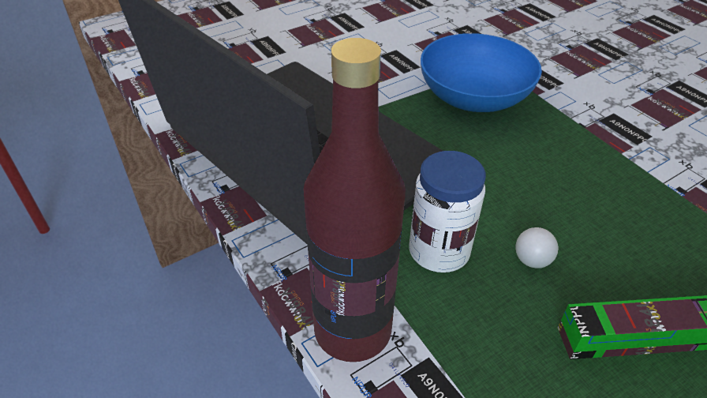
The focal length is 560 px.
**Question:** what is distance between the laptop at x=251, y=113 and the spot at pixel x=67, y=111
Roughly is fine.
**Answer:** 168 cm

**Question:** depth of the spot at pixel x=287, y=17
Roughly is fine.
**Answer:** 100 cm

**Question:** Relative to the camera, is the bottle at x=353, y=214 nearer than the ball at x=536, y=247? Reply YES or NO.
**Answer:** YES

**Question:** Order the spot at pixel x=488, y=6 and the spot at pixel x=448, y=354 by distance to the camera: which is closest?
**Answer:** the spot at pixel x=448, y=354

**Question:** Report the depth value at the jar at x=447, y=210. Roughly is fine.
**Answer:** 53 cm

**Question:** Find the depth of the laptop at x=251, y=113. Roughly is fine.
**Answer:** 53 cm

**Question:** Which one is closer up, the spot at pixel x=1, y=37 or the spot at pixel x=147, y=50?
**Answer:** the spot at pixel x=147, y=50

